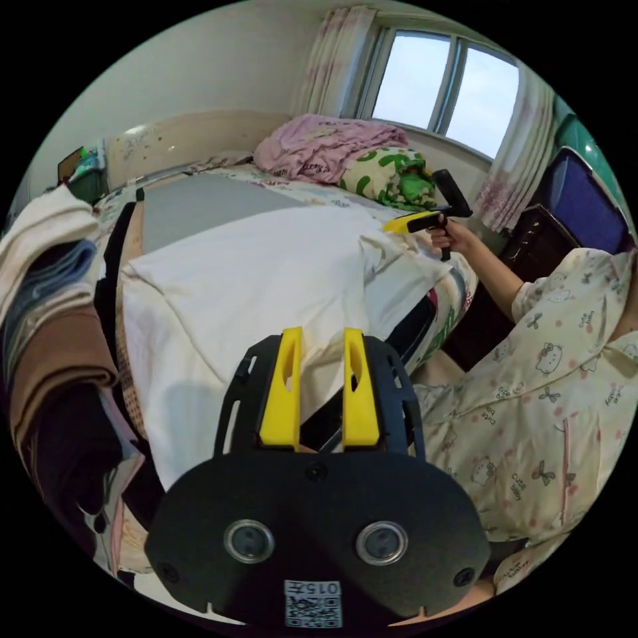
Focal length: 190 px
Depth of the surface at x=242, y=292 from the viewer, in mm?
The depth is 275mm.
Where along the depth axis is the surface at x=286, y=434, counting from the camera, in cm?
Looks like 6.3cm.
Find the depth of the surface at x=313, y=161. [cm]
90.5cm.
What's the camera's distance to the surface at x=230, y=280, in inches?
Roughly 11.2in from the viewpoint.
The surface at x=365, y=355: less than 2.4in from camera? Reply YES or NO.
NO.
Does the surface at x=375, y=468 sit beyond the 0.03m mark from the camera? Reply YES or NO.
YES.
